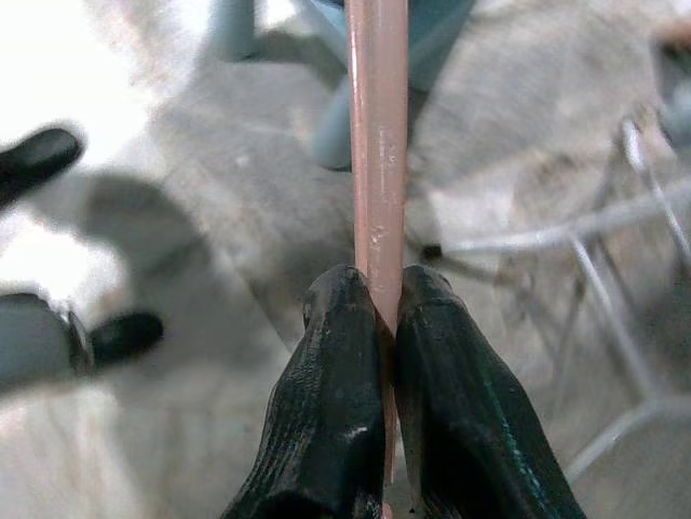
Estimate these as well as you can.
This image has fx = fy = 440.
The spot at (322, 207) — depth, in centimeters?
76.5 cm.

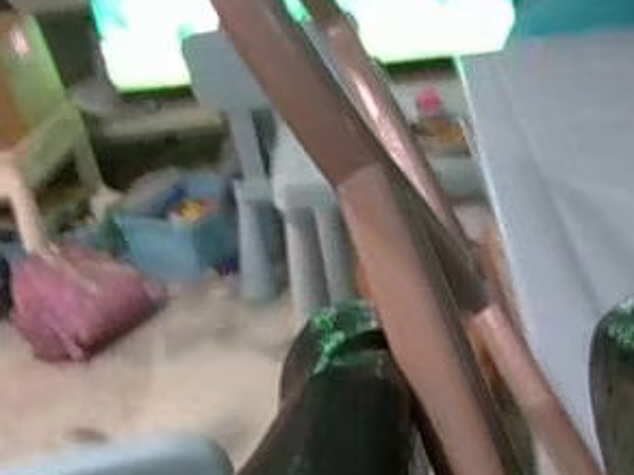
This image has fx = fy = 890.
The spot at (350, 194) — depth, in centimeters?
8.8 cm.

